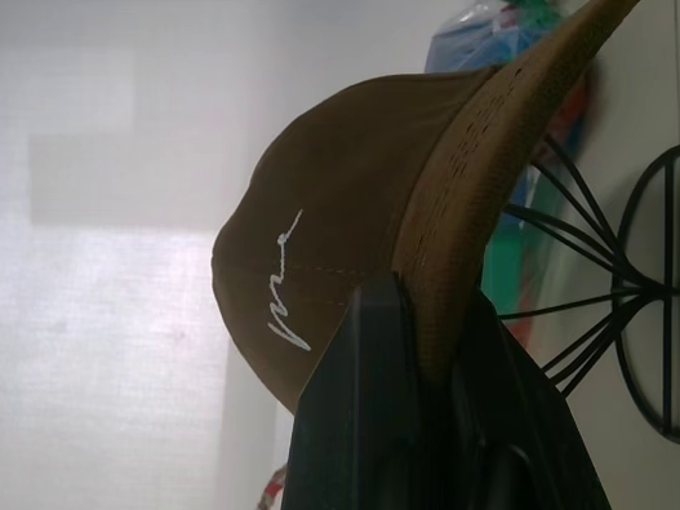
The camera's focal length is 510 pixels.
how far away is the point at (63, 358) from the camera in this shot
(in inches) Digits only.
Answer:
28.8
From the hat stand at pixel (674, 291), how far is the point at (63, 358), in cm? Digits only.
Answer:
75.1
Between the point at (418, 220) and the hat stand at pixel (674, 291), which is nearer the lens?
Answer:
point at (418, 220)
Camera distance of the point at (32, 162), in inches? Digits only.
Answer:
30.5
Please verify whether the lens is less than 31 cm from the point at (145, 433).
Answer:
no
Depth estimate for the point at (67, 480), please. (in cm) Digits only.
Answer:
72.1
